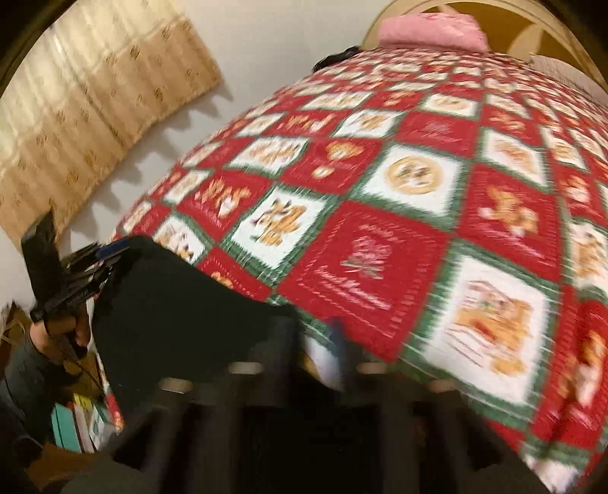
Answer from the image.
From the lens, pixel (270, 114) is about 431 mm away.
The camera's distance to pixel (190, 123) comes out to 1081 mm.
The direct distance between pixel (315, 423) and pixel (270, 114) works out to 528 mm.
The camera's distance to pixel (146, 342) comes out to 157 mm.
Given pixel (171, 327) and pixel (118, 203), the farther one from the lens is pixel (118, 203).
Judging by eye, pixel (315, 423) is 89 mm from the camera.
